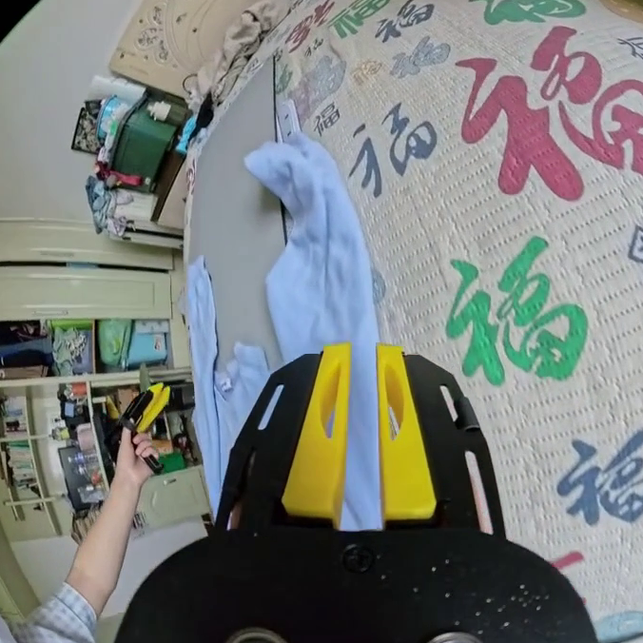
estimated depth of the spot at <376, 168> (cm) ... 33.6
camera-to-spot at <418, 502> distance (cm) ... 5.3
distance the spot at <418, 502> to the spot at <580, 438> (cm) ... 23.3
